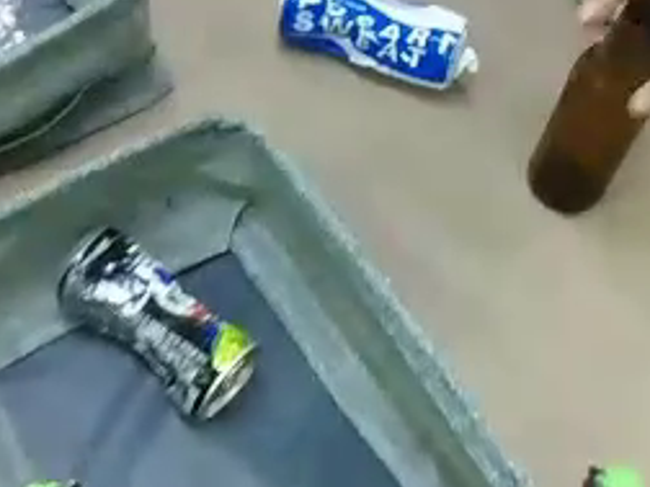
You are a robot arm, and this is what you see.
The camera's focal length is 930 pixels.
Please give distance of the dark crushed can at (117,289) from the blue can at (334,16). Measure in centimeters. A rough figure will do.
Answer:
25 centimeters
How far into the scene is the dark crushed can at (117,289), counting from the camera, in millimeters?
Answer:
481 millimeters
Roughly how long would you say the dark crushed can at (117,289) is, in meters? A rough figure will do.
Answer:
0.11 meters
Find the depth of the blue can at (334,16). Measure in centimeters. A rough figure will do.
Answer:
61 centimeters
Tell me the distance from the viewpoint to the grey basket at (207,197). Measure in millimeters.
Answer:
547 millimeters
